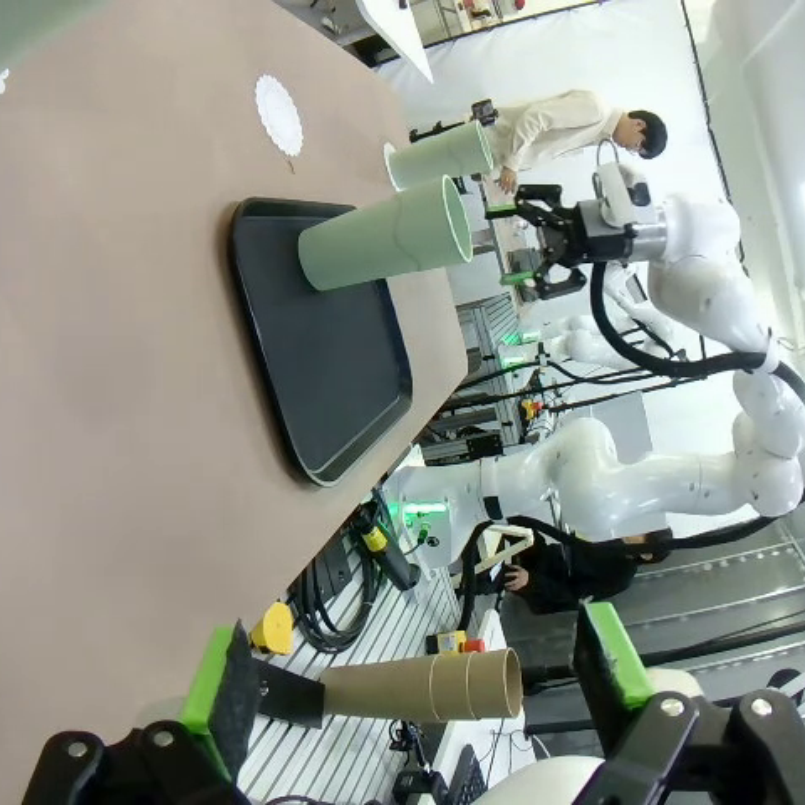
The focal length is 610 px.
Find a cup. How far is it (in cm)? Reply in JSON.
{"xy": [418, 230], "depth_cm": 51.8}
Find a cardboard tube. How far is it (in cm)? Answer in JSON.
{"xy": [495, 691], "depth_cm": 63.5}
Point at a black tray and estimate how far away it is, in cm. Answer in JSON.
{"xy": [332, 356], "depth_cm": 61.8}
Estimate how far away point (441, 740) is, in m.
0.92
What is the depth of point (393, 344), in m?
0.81
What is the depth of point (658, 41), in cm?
247.9
